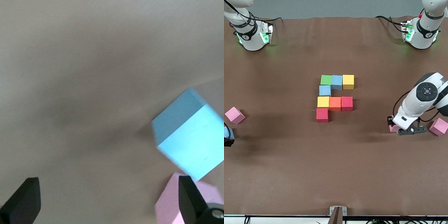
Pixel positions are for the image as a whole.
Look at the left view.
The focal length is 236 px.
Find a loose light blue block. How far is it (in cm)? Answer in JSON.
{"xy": [197, 134], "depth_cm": 22.5}
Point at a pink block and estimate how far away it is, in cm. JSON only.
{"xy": [170, 212], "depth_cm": 27.1}
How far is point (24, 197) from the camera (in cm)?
12.5
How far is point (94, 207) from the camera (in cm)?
32.5
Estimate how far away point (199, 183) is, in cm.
30.3
